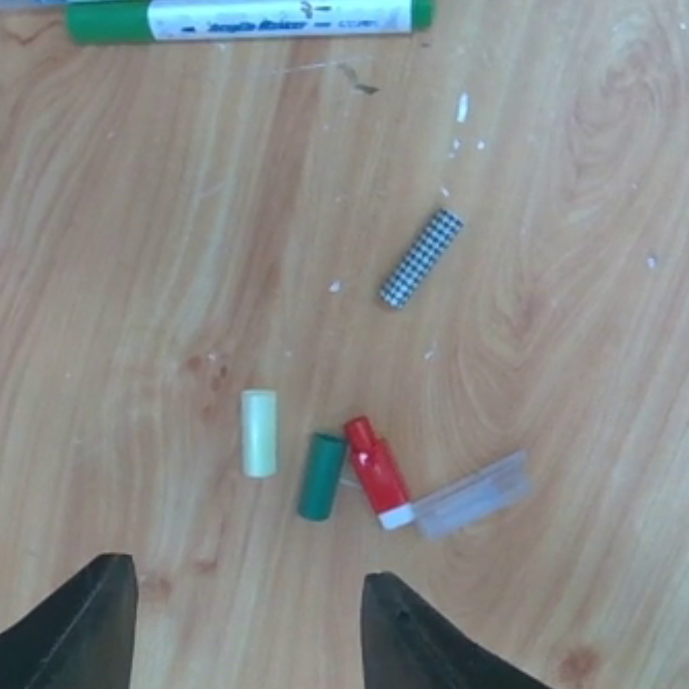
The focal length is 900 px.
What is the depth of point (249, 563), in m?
0.342
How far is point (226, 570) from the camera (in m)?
0.344
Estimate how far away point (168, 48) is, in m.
0.305
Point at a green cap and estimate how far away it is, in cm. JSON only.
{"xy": [106, 23], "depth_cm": 30.0}
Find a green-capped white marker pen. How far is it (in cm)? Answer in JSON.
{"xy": [394, 9], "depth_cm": 27.8}
